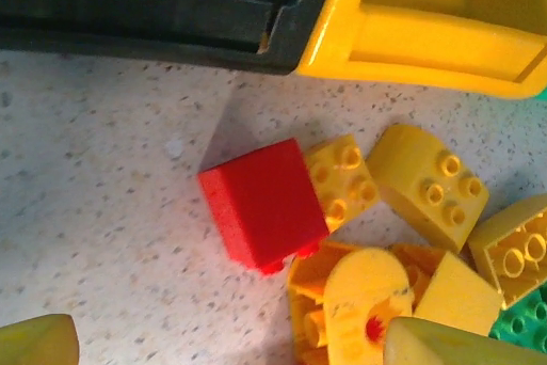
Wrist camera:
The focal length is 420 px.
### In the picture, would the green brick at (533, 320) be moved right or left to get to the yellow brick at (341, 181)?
left

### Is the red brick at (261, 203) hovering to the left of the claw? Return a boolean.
false

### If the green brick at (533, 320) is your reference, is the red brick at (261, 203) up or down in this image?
up

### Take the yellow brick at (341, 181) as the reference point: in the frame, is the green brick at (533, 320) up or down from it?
down

